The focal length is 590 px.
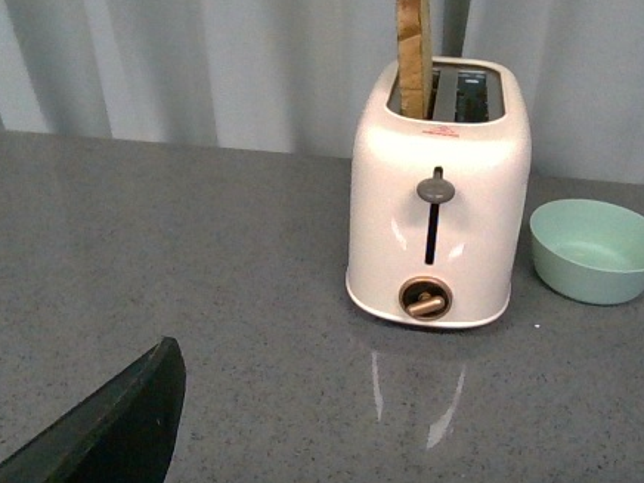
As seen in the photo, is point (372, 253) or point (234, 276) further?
point (234, 276)

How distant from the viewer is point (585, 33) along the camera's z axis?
609mm

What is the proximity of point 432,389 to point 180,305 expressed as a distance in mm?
220

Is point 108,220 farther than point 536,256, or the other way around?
point 108,220

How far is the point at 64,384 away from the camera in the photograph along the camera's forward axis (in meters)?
0.425

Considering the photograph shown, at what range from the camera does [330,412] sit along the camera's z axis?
395mm

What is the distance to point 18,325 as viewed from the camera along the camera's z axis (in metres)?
0.483

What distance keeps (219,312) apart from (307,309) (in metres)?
0.072

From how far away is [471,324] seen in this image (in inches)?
17.17

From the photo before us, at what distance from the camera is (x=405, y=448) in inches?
14.53

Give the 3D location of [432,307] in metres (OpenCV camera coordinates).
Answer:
(0.080, 0.048, 0.421)

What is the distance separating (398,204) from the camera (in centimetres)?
39.3

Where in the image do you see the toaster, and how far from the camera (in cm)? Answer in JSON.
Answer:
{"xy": [439, 192], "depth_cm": 36.1}

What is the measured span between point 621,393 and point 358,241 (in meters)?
0.216

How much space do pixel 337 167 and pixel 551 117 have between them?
0.262m

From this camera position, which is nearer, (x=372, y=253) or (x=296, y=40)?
(x=372, y=253)

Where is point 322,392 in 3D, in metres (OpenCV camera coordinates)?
(0.001, 0.105, 0.413)

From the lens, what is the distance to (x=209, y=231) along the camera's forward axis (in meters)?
0.603
